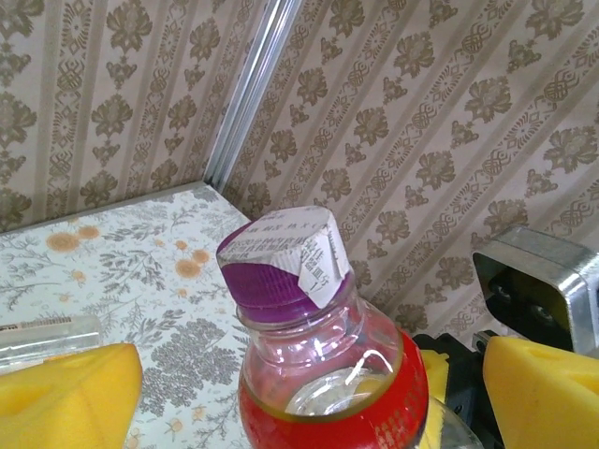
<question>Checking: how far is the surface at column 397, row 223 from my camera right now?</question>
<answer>About 69.7 cm.</answer>
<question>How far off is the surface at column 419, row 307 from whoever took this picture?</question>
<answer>About 72.3 cm.</answer>
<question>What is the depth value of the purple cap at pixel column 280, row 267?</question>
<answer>About 7.9 cm.</answer>
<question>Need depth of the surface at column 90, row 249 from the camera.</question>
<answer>About 53.8 cm.</answer>
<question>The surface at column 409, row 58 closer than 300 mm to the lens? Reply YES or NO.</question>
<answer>NO.</answer>
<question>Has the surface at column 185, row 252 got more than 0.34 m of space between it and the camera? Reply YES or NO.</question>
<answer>YES.</answer>
